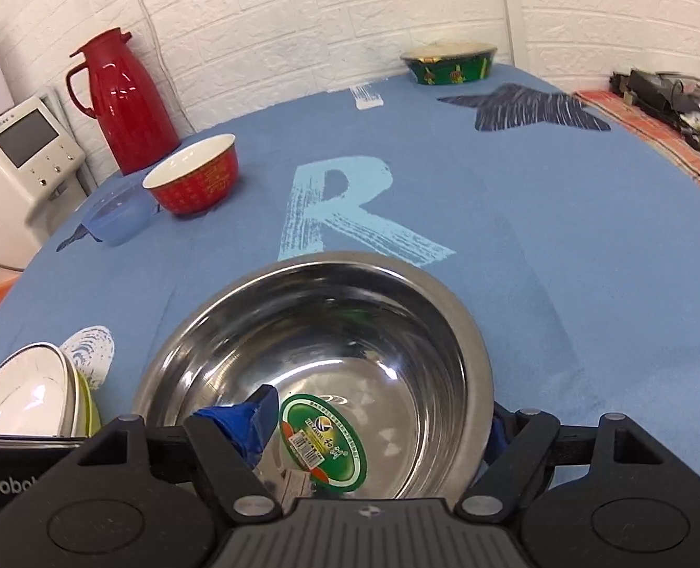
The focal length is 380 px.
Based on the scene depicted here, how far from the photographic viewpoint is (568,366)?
0.157 m

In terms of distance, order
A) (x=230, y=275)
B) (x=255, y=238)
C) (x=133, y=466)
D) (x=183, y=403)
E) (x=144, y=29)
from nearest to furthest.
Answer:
(x=133, y=466) → (x=183, y=403) → (x=230, y=275) → (x=255, y=238) → (x=144, y=29)

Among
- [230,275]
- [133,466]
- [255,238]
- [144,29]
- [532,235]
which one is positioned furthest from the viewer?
[144,29]

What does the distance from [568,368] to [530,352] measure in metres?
0.021

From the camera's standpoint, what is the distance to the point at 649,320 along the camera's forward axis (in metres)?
0.158

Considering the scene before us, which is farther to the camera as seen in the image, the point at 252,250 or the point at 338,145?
the point at 338,145

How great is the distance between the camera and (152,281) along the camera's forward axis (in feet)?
1.015

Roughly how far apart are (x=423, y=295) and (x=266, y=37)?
70.5 cm

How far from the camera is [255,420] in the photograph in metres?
0.111

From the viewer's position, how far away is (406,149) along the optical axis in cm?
37.3

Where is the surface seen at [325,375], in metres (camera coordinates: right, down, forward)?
(-0.011, 0.039, 0.165)

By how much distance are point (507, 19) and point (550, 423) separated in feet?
2.577

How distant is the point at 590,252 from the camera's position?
205mm

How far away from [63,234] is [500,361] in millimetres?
681

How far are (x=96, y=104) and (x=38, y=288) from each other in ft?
1.310

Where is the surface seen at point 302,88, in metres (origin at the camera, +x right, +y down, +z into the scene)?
(-0.097, -0.383, 0.693)

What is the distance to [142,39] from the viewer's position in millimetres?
592

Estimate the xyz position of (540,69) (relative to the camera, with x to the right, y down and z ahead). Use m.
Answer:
(0.383, -0.447, 0.642)

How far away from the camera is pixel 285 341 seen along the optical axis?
0.554 ft

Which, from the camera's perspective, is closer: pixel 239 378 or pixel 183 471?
pixel 183 471

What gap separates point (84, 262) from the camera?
39.8 centimetres

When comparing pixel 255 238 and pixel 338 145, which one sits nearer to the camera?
pixel 255 238

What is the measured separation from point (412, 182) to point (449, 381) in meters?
0.228
